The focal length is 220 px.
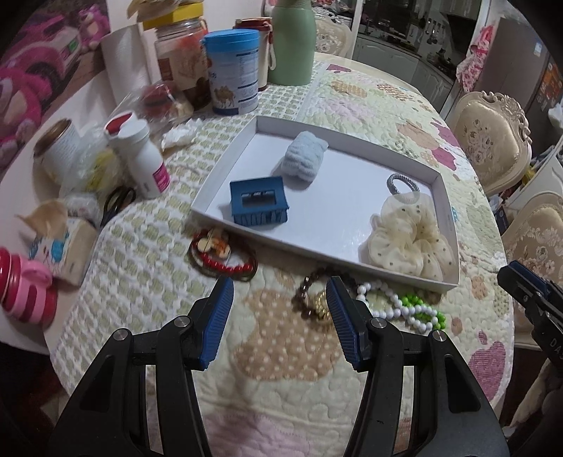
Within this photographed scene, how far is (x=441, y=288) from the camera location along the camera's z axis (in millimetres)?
206

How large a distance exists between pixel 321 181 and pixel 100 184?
1.128ft

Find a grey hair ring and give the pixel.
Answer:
(401, 185)

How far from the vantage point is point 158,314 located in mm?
199

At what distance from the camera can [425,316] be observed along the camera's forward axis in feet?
0.657

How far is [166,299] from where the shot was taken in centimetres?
20.8

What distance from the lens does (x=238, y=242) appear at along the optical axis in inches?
9.63

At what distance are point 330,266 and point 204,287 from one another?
0.140 meters

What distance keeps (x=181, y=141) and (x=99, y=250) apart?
0.213 metres

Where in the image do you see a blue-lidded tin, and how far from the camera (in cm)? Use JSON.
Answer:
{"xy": [233, 73], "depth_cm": 30.7}

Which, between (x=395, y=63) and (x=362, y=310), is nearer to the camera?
(x=362, y=310)

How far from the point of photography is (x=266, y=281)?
228 millimetres

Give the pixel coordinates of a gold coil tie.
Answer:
[321,306]

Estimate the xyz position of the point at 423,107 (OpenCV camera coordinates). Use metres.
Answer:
(0.491, -0.419, 0.526)

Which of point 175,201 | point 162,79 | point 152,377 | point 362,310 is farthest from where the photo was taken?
point 162,79

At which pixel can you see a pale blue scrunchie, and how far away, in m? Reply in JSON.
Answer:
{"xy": [304, 158], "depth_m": 0.268}

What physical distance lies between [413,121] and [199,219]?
1.868ft

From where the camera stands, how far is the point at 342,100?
0.451m

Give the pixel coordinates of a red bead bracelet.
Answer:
(225, 262)

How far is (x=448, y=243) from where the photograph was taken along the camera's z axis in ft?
0.789

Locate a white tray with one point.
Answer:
(225, 183)

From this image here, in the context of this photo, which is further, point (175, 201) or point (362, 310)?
point (175, 201)

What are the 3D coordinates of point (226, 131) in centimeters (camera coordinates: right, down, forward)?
(-9.4, -18.1, 35.9)
